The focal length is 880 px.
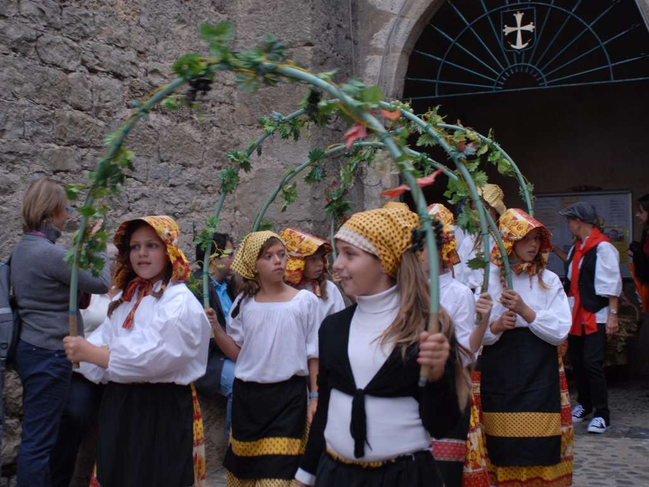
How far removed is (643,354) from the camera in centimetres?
1027

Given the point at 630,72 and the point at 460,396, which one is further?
the point at 630,72

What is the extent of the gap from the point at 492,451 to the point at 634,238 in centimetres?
605

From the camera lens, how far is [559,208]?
1081 cm

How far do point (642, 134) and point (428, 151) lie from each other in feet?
8.50

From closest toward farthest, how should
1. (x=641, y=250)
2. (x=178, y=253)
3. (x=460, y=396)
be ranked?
1. (x=460, y=396)
2. (x=178, y=253)
3. (x=641, y=250)

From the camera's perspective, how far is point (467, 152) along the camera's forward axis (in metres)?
4.06

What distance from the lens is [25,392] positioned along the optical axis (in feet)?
14.4

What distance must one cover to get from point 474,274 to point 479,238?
1690 mm

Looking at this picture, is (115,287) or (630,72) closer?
(115,287)

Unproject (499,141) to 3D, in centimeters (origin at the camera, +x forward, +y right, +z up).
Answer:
(1148, 229, 133)

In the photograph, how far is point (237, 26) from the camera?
7203mm

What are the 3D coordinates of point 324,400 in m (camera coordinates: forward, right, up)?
(3.06, 0.00, -0.55)

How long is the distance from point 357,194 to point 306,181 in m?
2.31

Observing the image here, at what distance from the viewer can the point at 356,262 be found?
295cm

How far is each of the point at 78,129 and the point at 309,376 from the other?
205 centimetres

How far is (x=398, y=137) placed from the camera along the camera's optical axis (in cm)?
311

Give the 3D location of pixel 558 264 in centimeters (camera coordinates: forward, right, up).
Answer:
(1077, 287, -25)

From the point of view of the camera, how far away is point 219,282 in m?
5.89

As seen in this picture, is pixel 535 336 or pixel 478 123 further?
pixel 478 123

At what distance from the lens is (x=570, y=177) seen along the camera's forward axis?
1092 centimetres

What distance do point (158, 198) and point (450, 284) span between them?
235cm

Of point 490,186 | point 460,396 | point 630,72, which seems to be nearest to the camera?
point 460,396
